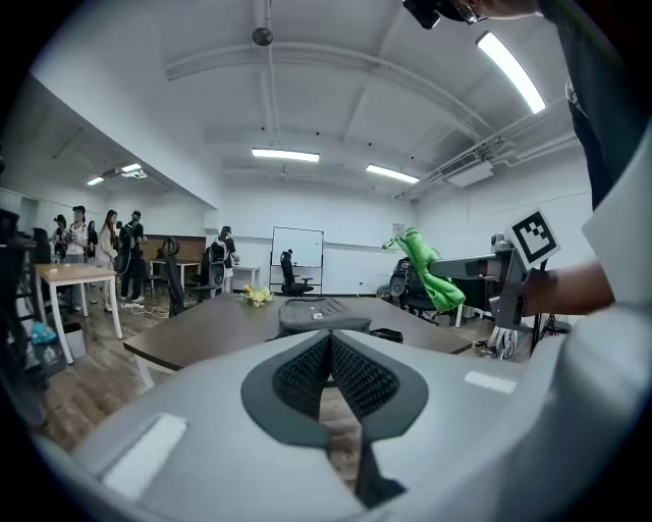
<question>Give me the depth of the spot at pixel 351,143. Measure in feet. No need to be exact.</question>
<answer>9 ft</answer>
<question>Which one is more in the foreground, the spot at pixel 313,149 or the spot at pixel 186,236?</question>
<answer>The spot at pixel 313,149</answer>
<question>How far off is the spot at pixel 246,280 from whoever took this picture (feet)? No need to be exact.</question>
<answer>12 ft</answer>
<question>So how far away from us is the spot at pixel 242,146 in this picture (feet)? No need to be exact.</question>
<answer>8 ft</answer>
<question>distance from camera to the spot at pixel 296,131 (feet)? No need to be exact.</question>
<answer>8 ft</answer>
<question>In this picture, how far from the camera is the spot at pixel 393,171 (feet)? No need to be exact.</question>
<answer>8 ft</answer>
